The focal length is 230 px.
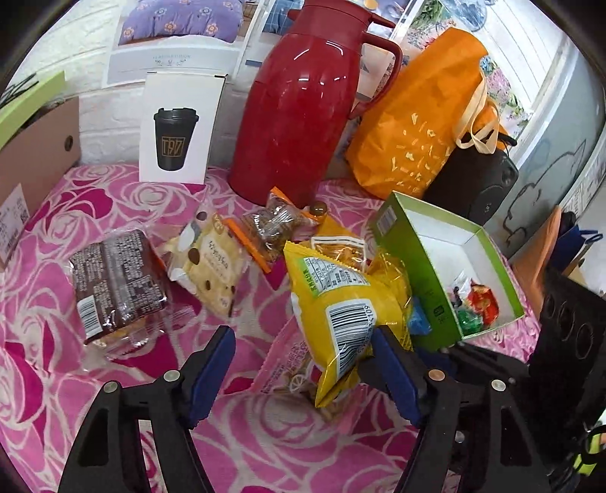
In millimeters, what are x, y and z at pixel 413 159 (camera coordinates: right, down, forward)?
(184, -180, 334)

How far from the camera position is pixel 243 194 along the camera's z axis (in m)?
0.294

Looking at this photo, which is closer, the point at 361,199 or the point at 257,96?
the point at 257,96

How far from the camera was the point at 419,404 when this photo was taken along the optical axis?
0.204 ft

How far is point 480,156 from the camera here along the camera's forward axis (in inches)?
12.64

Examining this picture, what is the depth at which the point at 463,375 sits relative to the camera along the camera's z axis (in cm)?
12.0

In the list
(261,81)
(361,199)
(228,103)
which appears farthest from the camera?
(361,199)

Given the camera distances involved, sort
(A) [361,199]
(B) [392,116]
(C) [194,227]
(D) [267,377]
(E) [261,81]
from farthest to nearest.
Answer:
(A) [361,199], (B) [392,116], (E) [261,81], (D) [267,377], (C) [194,227]

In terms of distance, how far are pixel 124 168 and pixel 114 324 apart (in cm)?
25.6

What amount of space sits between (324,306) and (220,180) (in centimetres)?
25.8

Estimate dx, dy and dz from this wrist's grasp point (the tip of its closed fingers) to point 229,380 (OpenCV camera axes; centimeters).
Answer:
(-5.5, 4.9, 2.0)

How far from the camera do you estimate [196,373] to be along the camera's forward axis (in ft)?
0.246

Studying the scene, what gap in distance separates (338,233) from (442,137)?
11.52 inches

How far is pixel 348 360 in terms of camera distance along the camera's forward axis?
11.3 cm

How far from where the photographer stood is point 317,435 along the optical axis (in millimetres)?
144

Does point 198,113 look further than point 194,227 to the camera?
Yes

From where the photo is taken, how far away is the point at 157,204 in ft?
0.713

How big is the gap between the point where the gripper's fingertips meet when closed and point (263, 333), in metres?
0.067

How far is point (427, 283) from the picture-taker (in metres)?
0.228

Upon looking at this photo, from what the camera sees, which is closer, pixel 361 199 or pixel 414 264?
pixel 414 264

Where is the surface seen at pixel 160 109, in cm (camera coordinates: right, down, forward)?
(-16.3, -17.8, 18.2)

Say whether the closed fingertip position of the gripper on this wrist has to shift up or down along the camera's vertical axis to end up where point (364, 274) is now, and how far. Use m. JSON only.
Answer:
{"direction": "up", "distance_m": 0.029}

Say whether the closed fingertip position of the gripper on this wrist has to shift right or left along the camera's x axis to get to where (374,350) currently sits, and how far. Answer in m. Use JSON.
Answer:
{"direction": "right", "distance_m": 0.035}

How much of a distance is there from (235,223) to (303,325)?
14.8 centimetres

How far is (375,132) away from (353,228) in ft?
0.458

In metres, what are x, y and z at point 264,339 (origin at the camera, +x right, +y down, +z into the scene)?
(-0.032, 0.060, 0.182)

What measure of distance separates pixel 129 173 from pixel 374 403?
1.319 feet
